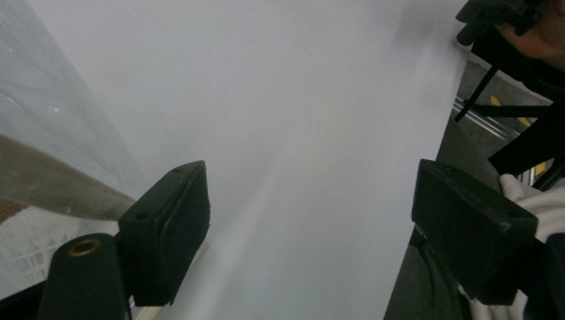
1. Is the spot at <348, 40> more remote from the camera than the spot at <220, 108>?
Yes.
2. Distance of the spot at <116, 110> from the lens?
Its depth is about 255 mm.
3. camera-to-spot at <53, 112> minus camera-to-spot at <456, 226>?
By about 161 mm.
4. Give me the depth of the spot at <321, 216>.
The depth is 271 mm.
